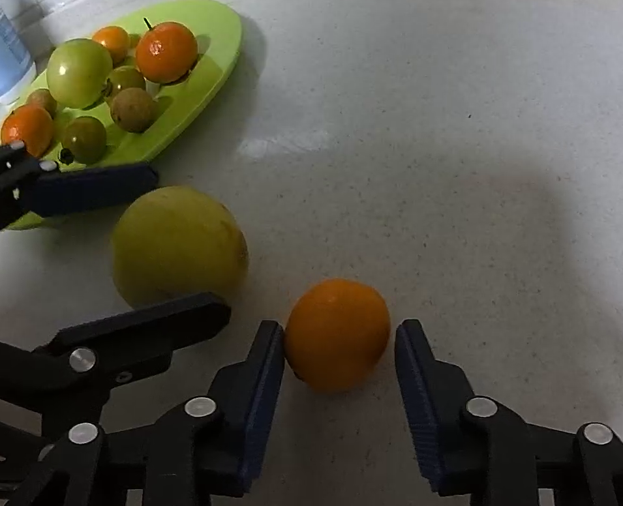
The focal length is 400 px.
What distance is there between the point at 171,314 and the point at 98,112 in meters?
0.203

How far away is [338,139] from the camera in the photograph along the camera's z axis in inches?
7.27

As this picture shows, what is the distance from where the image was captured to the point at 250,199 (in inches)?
6.97

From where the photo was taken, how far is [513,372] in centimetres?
12.1

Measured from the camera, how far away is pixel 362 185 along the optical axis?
0.555 ft

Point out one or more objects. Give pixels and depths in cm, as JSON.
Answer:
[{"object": "small orange", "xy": [336, 334], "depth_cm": 11.0}, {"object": "plate", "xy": [216, 49], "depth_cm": 21.9}]

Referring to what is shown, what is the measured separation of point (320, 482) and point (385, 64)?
8.14 inches

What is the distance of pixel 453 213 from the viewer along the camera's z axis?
154mm

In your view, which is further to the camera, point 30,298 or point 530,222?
point 30,298

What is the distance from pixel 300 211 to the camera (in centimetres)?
16.9

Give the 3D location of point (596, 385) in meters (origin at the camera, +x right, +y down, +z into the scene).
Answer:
(0.099, 0.049, 0.110)

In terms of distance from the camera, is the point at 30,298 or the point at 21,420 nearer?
the point at 21,420

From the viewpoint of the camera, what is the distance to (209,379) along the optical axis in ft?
0.463

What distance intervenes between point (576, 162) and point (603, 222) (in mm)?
33

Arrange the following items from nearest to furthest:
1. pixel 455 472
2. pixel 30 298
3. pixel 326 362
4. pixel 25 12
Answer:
pixel 455 472 < pixel 326 362 < pixel 30 298 < pixel 25 12

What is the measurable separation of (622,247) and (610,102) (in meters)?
0.096

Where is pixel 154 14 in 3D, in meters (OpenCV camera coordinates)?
(-0.132, -0.190, 0.269)

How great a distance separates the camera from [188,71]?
8.81 inches
